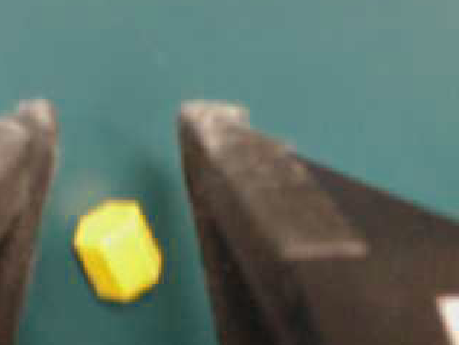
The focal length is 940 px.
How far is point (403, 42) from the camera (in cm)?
22.3
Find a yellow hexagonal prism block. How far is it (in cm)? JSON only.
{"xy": [116, 248], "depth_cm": 18.2}
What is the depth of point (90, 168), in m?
0.20
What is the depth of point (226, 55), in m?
0.20
